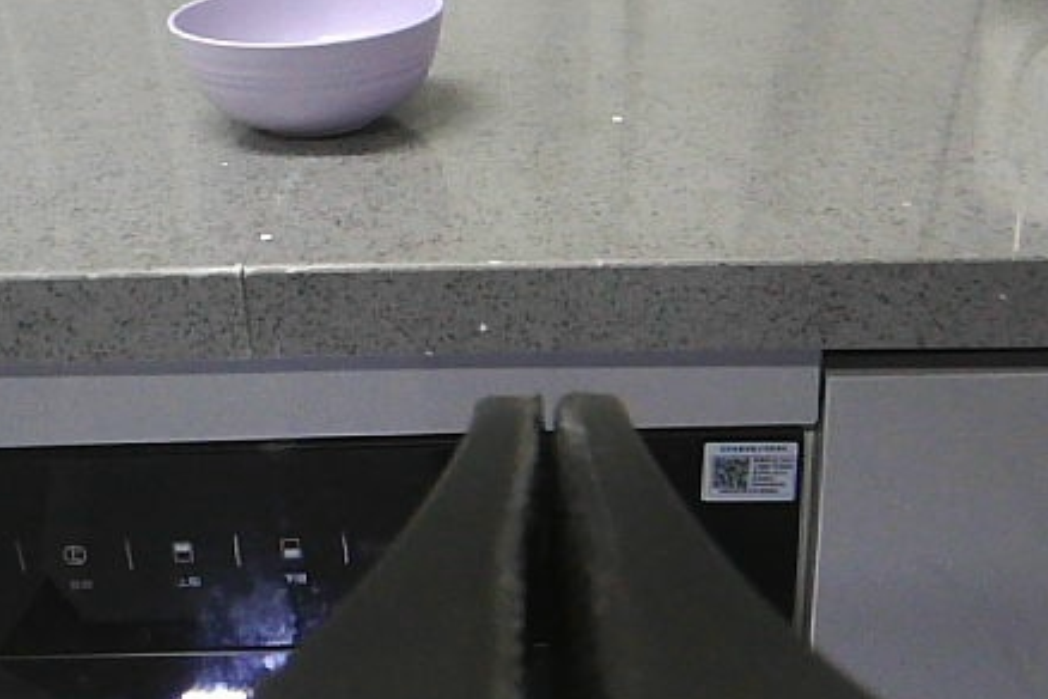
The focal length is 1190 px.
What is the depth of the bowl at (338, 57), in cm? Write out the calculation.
Physical size ≈ 11.3 cm
Endpoints: (185, 57), (431, 57)
Apparent size = 431 - 185 = 246 px
Distance = focal length * physical size / apparent size = 1190 * 11.3 / 246 = 54.7 cm
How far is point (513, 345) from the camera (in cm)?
46.2
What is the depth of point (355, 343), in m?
0.463
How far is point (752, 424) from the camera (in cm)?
49.7
